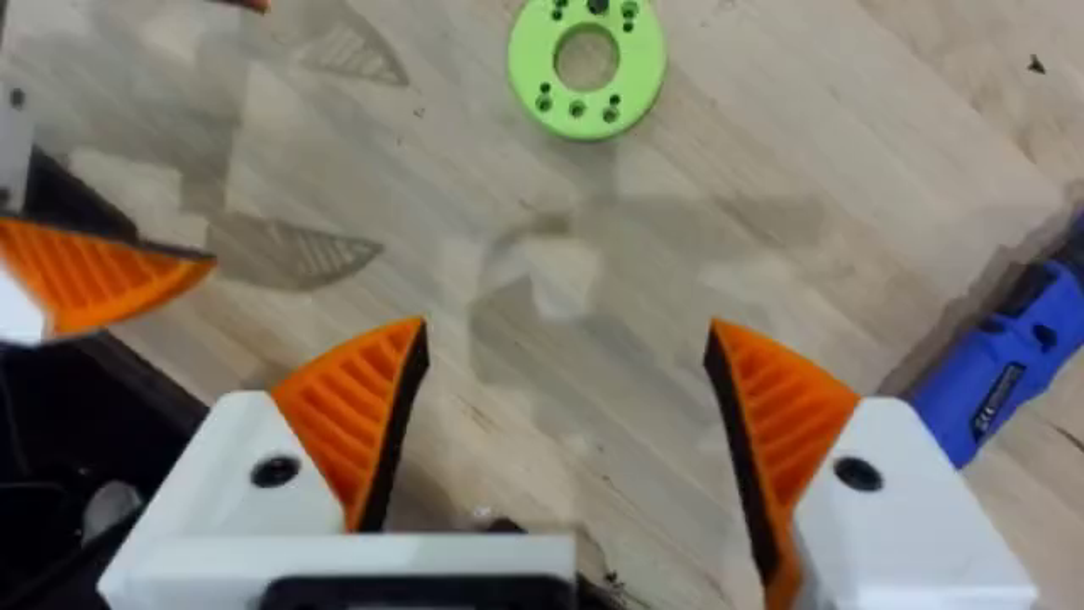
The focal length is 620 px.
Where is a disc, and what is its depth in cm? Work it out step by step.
Position in the image: (586, 63)
Endpoints: (508, 70), (664, 70)
Span in the image = 664 − 508 = 156 px
Physical span ≈ 8.9 cm
Depth = focal length × physical span ÷ span in the image = 620 × 8.9 ÷ 156 = 35.4 cm
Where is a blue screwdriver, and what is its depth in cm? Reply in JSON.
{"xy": [1017, 366], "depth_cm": 35.5}
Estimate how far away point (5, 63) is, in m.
0.379
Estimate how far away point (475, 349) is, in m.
0.403
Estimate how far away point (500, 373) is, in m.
0.405
